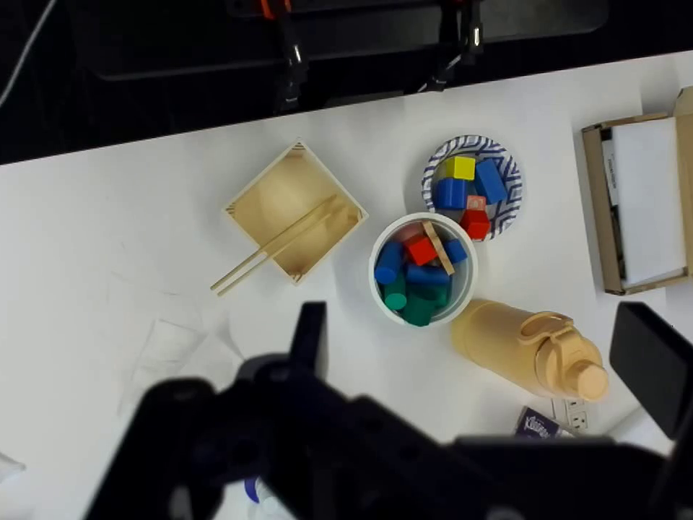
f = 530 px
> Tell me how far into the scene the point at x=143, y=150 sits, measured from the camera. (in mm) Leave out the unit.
677
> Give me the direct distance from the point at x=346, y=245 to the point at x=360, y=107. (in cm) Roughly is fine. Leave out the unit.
19
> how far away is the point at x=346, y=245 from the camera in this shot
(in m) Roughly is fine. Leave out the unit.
0.73
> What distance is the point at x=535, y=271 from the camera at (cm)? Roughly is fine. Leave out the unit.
80
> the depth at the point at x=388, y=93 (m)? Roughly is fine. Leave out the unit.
0.75
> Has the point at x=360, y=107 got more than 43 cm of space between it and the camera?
Yes.
